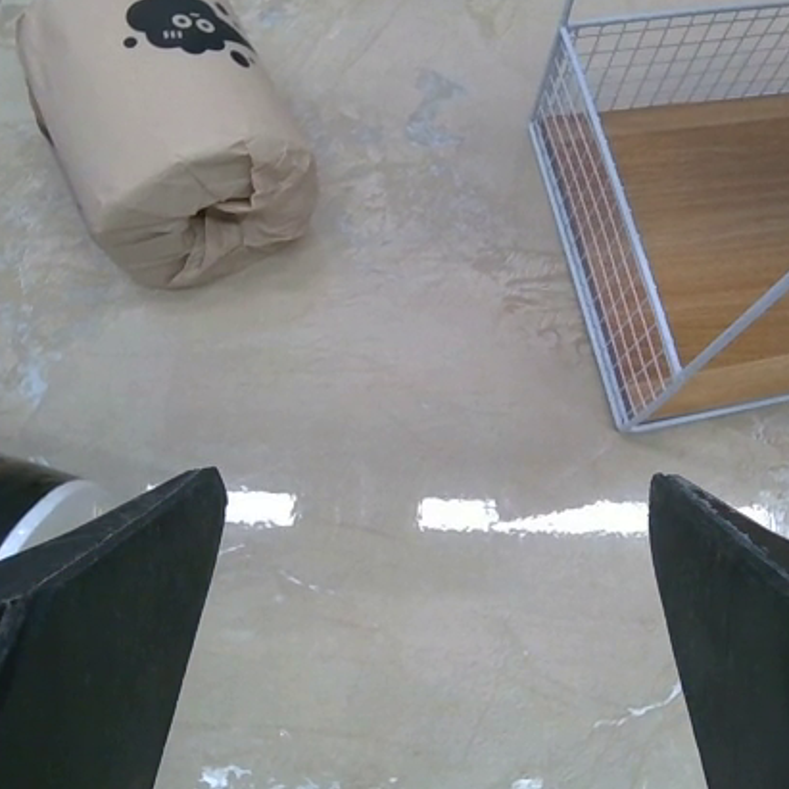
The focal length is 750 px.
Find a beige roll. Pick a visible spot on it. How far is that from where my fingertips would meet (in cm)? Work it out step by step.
Where the fingertips would meet: at (433, 492), depth ≈ 14.8 cm
Beige roll: at (179, 143), depth ≈ 30.8 cm
Ahead = object depth - fingertip depth = 30.8 - 14.8 = 16.0 cm
Right of the fingertips ≈ -11.4 cm
Down from the fingertips ≈ -11.8 cm
Total distance = √(ahead² + right² + down²) = √(16.0² + (-11.4)² + (-11.8)²) = 22.9 cm
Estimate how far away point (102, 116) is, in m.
0.314
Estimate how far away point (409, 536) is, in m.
0.362
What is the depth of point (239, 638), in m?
0.337
